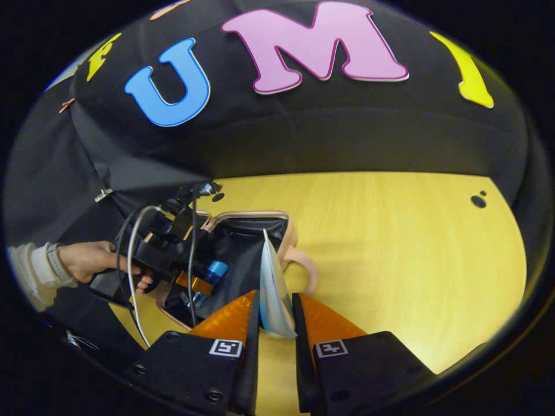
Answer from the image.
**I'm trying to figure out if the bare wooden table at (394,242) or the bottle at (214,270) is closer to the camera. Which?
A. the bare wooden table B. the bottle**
A. the bare wooden table

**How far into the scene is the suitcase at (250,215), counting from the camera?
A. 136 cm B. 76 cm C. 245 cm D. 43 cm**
D. 43 cm

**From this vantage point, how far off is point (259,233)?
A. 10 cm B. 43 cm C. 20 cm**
B. 43 cm

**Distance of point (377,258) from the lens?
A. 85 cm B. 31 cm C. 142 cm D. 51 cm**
B. 31 cm

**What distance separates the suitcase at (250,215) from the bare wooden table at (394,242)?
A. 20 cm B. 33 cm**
B. 33 cm

